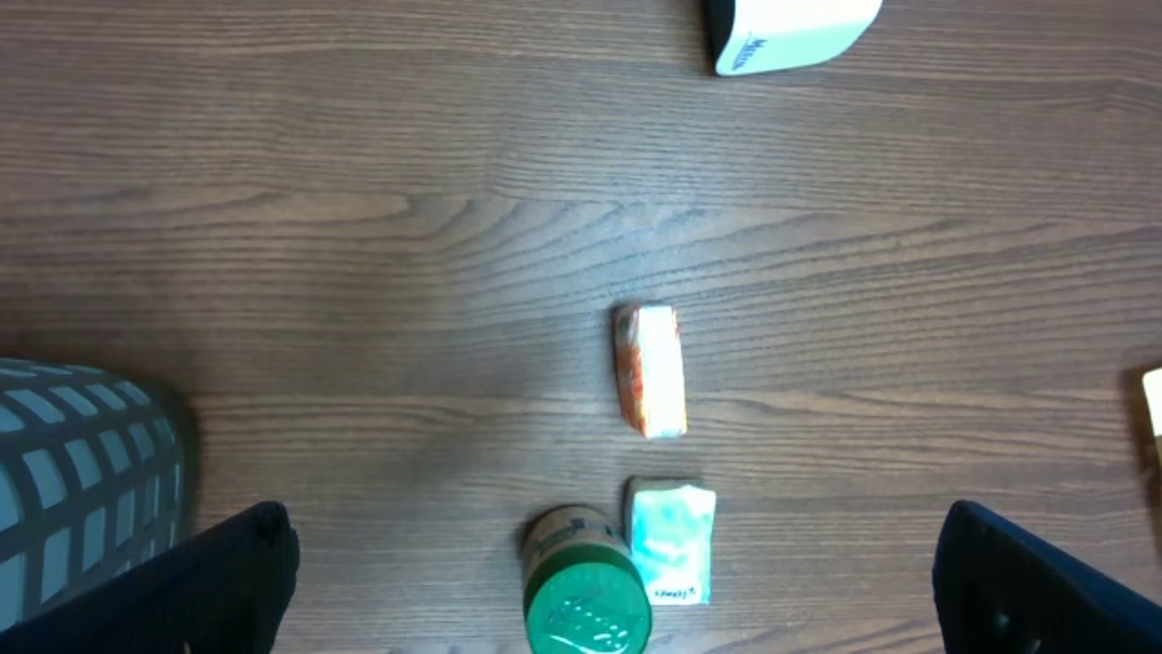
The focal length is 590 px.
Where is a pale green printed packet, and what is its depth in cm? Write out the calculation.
Position in the image: (667, 505)
Opposite edges: (669, 482), (669, 604)
Size in the image = 604 - 482 = 122 px
Real size ≈ 7.5 cm
Depth = focal length * real size / size in the image = 590 * 7.5 / 122 = 36.3 cm
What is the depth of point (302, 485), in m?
0.36
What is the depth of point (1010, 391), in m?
0.41
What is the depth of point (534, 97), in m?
0.36
